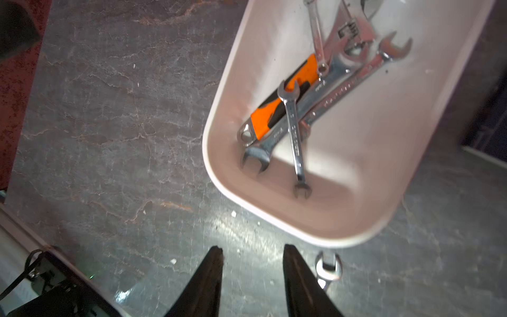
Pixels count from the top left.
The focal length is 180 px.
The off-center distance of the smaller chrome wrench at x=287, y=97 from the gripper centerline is 0.039 m right.
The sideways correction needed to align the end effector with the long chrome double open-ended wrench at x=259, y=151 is 0.010 m right.
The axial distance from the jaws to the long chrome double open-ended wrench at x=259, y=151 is 0.129 m.
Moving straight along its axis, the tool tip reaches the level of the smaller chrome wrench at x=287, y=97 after 0.136 m.
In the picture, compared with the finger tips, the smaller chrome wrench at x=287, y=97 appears higher.
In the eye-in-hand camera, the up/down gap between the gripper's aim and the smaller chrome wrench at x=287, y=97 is 0.056 m up.
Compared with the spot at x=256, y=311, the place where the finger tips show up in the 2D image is higher.
